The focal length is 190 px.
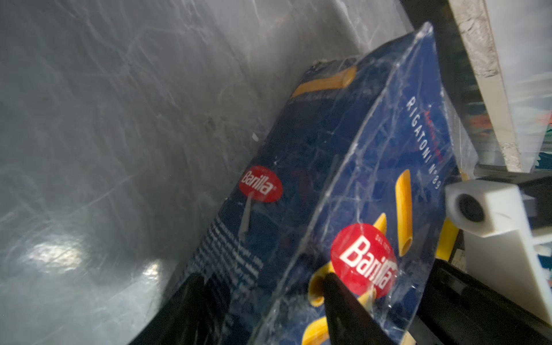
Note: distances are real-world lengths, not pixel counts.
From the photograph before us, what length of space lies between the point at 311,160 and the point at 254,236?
4.0cm

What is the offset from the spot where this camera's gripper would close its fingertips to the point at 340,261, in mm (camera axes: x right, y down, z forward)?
(38, -10, 2)

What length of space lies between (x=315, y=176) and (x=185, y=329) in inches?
2.86

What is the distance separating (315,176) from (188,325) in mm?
72

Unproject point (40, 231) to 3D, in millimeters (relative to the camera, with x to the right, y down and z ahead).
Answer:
(-101, 24, 86)

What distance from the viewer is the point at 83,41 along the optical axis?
0.276 feet

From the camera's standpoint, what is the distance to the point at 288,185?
0.086 metres

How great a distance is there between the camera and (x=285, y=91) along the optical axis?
0.138 meters

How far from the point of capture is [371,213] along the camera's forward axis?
10.0 cm

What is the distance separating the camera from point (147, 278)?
111 millimetres

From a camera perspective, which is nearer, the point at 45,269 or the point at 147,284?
the point at 45,269

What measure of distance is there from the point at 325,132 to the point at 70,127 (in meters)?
0.115

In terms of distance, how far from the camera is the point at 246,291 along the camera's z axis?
7.2 cm

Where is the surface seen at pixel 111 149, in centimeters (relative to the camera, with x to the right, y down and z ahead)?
(-7.5, -1.1, 9.5)

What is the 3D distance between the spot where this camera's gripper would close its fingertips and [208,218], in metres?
0.053

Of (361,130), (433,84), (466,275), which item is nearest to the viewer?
(361,130)

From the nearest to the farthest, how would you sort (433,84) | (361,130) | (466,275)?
(361,130) → (433,84) → (466,275)

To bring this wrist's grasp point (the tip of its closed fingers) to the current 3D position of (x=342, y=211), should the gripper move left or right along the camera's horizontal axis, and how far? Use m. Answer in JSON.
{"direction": "right", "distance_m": 0.035}

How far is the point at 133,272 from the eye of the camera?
0.107 m

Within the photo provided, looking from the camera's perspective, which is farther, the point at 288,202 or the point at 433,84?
the point at 433,84

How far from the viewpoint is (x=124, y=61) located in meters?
0.092

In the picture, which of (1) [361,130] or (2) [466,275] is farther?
(2) [466,275]

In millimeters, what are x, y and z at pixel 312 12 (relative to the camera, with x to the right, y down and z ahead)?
(34, -110, 140)

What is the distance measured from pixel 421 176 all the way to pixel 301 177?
100 millimetres

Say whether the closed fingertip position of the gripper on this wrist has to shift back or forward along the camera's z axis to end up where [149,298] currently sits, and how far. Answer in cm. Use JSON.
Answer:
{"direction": "forward", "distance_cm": 2.0}

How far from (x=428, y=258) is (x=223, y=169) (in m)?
0.167

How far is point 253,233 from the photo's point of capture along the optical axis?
0.082m
